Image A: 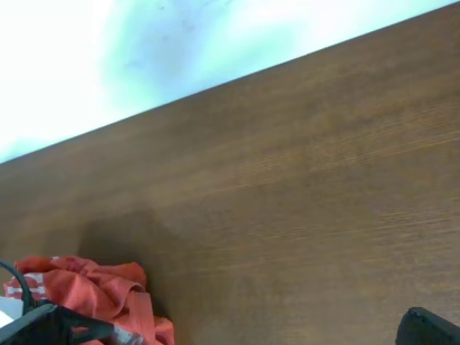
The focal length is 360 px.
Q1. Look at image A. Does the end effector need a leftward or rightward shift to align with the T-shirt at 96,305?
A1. left

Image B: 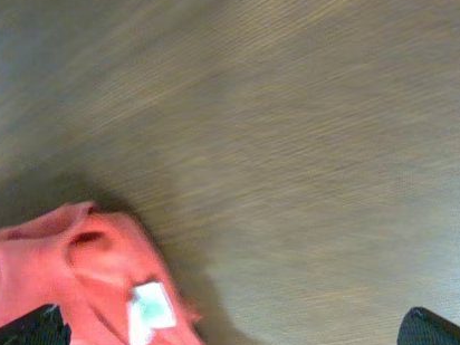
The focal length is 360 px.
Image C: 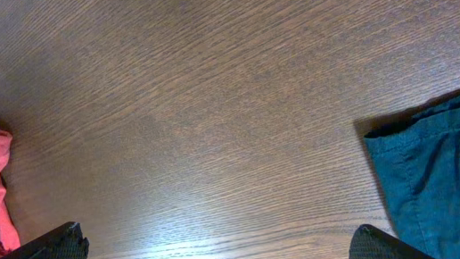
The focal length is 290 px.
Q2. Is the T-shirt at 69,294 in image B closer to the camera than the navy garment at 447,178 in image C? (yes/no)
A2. no

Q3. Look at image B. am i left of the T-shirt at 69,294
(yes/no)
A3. no

